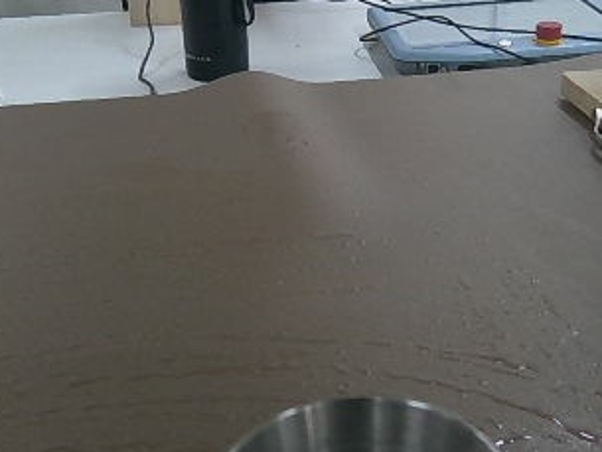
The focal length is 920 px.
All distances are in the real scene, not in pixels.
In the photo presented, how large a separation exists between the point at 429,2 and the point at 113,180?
2.415ft

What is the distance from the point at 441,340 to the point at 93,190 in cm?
23.2

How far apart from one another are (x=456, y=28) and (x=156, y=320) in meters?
0.760

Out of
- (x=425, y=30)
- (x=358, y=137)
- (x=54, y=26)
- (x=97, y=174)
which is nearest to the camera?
(x=97, y=174)

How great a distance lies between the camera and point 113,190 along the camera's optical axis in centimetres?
51.5

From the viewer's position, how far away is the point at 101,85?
1.012 m

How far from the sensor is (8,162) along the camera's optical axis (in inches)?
21.95

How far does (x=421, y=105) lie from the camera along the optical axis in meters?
0.622

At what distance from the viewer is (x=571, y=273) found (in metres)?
0.417

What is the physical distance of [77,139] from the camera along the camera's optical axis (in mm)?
586

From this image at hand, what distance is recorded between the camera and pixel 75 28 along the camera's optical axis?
1228 mm

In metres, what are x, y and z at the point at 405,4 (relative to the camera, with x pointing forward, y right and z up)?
(1.162, 0.134, 0.284)

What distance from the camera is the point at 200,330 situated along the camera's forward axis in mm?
389

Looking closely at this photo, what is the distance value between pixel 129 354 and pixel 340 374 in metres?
0.086

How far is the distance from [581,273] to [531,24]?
713mm

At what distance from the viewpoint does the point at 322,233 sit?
46.0 cm

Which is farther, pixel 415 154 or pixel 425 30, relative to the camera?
pixel 425 30

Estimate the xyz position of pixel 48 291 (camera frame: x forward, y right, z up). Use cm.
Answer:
(42.3, -11.3, -2.9)

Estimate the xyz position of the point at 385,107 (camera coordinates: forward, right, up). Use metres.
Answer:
(0.620, 0.058, 0.081)

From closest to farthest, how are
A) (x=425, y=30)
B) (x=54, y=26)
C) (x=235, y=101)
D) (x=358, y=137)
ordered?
1. (x=358, y=137)
2. (x=235, y=101)
3. (x=425, y=30)
4. (x=54, y=26)

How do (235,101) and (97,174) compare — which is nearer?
(97,174)

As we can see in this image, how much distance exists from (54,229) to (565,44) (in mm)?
689

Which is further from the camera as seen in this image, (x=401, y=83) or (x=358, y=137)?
(x=401, y=83)
